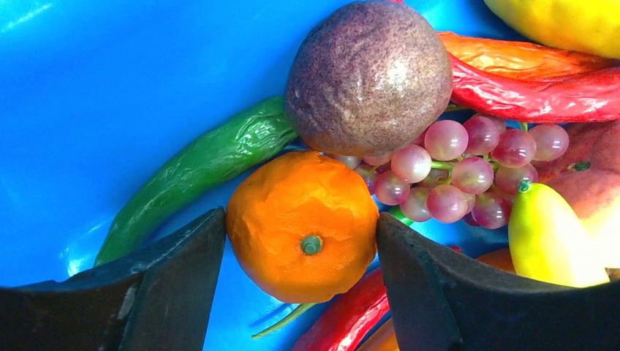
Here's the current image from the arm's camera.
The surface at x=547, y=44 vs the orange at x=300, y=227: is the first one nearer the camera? No
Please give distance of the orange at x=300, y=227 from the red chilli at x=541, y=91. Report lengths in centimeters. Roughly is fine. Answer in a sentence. Between the orange at x=300, y=227 and the red chilli at x=541, y=91, the distance is 12 cm.
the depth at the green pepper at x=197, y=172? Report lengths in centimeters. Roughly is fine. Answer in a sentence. The depth of the green pepper at x=197, y=172 is 15 cm.
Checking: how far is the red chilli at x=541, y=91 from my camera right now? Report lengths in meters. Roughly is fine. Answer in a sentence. Looking through the camera, the red chilli at x=541, y=91 is about 0.14 m away.
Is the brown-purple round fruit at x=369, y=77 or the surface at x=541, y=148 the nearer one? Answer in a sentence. Between the brown-purple round fruit at x=369, y=77 and the surface at x=541, y=148, the one that comes first in depth is the brown-purple round fruit at x=369, y=77.
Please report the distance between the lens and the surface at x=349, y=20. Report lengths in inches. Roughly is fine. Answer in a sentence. The surface at x=349, y=20 is at a depth of 4 in.
